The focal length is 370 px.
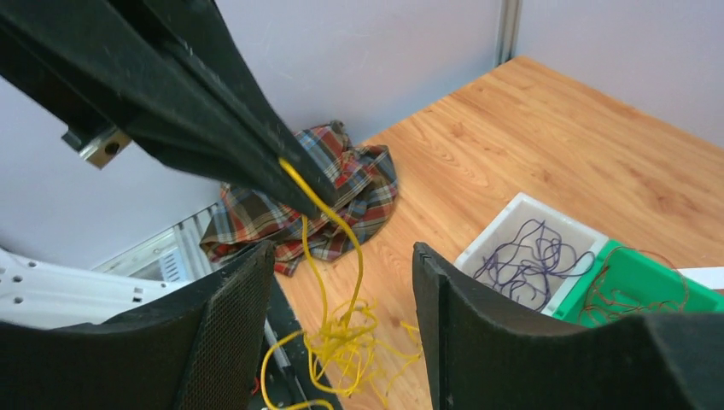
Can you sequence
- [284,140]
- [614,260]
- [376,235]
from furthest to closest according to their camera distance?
[376,235] > [614,260] > [284,140]

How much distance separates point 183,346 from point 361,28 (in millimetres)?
661

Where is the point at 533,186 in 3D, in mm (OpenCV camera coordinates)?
(288, -27, 603)

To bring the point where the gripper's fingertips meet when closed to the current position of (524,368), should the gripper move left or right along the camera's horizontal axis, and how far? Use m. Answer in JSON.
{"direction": "right", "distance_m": 0.029}

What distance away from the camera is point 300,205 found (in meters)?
0.14

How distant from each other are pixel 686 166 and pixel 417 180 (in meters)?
0.42

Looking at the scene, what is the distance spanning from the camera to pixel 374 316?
0.51 metres

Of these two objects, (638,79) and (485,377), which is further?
(638,79)

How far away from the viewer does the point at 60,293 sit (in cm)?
31.3

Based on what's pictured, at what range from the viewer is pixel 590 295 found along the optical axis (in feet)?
1.52

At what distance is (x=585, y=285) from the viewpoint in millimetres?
409

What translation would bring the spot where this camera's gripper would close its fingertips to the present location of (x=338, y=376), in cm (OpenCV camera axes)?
(-2.0, 20.5, 32.6)

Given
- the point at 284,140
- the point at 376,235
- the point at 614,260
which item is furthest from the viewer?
the point at 376,235

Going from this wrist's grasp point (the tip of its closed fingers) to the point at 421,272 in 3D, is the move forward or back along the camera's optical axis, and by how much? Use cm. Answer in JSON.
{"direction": "back", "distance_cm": 2.8}

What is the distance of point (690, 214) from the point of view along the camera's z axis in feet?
1.71

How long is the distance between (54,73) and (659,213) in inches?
26.82

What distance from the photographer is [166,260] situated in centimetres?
64.5

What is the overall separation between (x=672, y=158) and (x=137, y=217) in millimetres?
906

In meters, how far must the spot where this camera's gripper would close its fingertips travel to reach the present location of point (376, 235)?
0.45

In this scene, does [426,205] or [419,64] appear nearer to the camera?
[426,205]

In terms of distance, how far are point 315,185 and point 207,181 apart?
1.970 feet

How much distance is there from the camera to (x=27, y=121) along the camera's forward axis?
1.561 ft

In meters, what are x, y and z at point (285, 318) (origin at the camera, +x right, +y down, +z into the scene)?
(-0.108, 0.171, 0.545)

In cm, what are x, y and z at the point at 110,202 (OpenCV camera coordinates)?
(-41.0, 0.0, 60.2)

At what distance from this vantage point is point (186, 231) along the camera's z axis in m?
0.68

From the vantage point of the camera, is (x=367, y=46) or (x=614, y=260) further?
(x=367, y=46)

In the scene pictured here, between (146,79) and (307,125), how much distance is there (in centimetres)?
61.4
